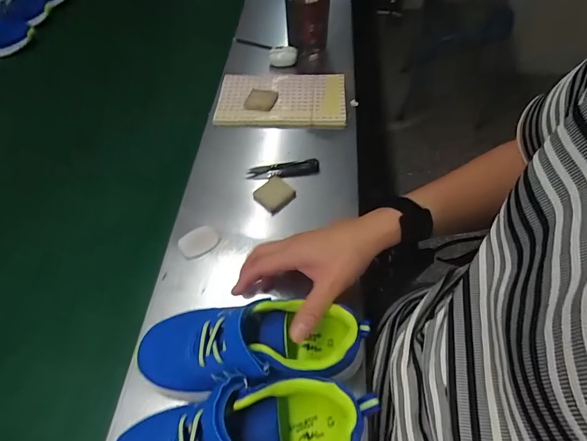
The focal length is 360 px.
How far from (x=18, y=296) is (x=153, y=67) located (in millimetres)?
812

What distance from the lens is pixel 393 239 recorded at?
0.338 metres

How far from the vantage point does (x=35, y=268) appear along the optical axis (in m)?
0.407

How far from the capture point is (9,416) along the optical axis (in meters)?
0.376

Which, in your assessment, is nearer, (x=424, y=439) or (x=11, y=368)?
(x=424, y=439)

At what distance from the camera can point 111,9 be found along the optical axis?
3.640 ft

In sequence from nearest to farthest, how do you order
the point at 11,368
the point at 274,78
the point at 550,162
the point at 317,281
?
the point at 550,162 → the point at 317,281 → the point at 11,368 → the point at 274,78

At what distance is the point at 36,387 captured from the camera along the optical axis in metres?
0.395

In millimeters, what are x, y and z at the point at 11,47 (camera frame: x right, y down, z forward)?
(-617, -381, 756)

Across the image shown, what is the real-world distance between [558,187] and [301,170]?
326 mm

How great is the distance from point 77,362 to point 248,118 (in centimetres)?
40.2

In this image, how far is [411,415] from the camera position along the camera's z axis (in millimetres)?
315

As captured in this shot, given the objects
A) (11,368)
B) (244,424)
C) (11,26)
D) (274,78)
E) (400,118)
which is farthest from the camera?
(400,118)

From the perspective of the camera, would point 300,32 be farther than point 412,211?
Yes

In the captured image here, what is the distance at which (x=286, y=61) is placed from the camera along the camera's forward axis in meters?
0.649

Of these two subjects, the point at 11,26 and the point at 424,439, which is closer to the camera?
the point at 424,439

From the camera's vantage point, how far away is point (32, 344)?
0.403 metres

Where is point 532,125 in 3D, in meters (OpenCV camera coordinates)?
(0.225, -0.090, 0.345)

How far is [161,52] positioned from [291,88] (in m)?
0.635

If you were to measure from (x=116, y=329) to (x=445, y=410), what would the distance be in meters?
0.363

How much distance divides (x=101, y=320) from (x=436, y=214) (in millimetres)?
401

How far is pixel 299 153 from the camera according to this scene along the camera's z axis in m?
0.617

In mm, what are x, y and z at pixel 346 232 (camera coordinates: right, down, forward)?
(51, 11, 349)
